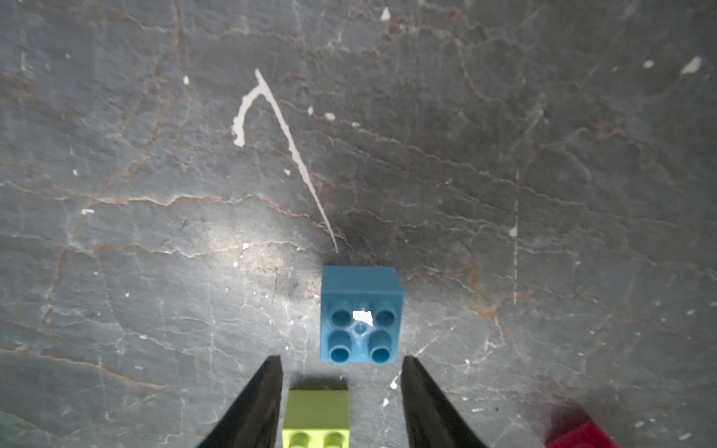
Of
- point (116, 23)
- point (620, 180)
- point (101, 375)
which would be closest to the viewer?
point (116, 23)

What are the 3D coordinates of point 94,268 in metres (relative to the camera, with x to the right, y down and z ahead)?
(-0.108, 0.018, 0.108)

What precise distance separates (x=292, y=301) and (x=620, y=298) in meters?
0.158

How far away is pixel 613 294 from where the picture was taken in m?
0.121

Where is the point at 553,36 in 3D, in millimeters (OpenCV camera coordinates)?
(72, -60, 86)

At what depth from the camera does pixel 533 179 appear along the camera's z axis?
0.333ft

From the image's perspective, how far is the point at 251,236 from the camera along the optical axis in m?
0.105

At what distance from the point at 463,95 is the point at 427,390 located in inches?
3.65

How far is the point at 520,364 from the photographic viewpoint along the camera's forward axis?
0.438 ft

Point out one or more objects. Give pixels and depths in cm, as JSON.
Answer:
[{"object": "blue brick", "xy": [359, 314], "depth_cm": 9.6}, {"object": "yellow-green brick", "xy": [316, 419], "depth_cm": 12.1}]

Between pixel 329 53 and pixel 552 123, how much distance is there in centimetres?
8.7

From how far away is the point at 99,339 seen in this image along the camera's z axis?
0.119 meters

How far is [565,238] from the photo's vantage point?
4.35 inches

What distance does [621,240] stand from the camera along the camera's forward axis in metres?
0.112

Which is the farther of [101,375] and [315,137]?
[101,375]

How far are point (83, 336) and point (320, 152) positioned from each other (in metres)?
0.139

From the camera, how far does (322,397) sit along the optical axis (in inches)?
5.14
